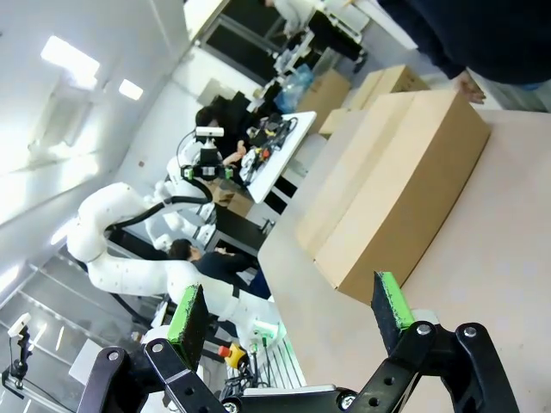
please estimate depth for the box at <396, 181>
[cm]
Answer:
43.0
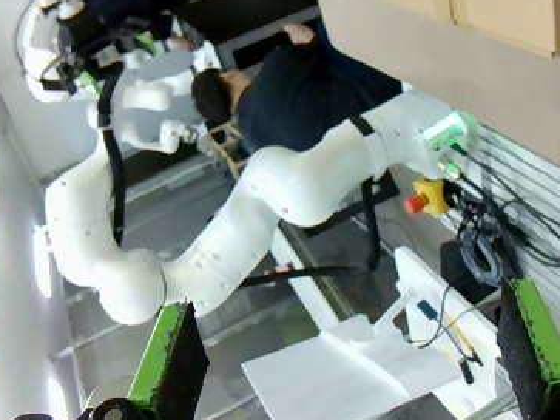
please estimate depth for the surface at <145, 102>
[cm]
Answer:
271.1
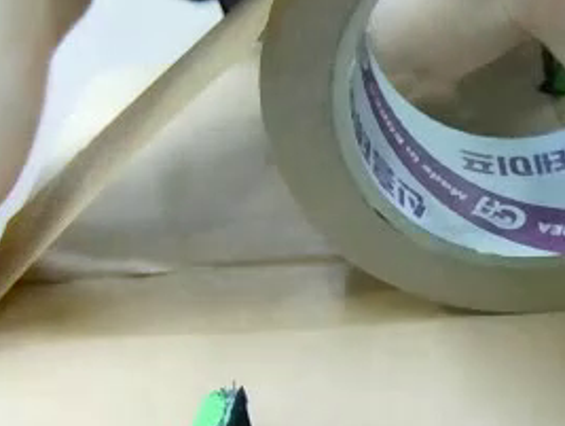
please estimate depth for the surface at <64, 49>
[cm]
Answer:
59.9
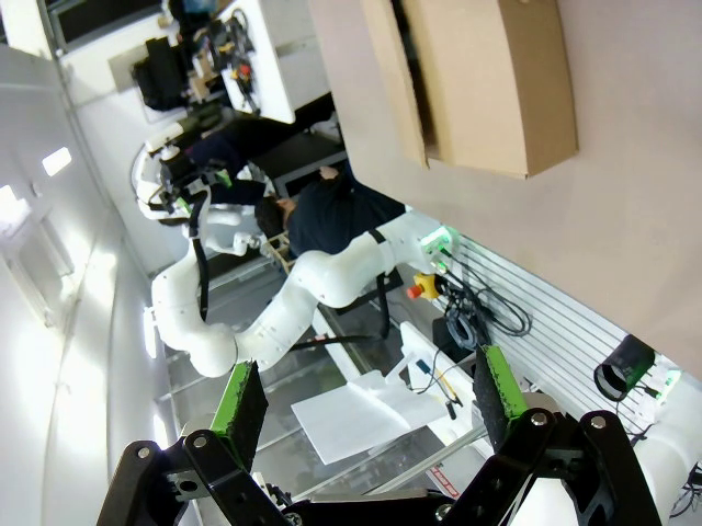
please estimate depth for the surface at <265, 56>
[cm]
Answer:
146.0
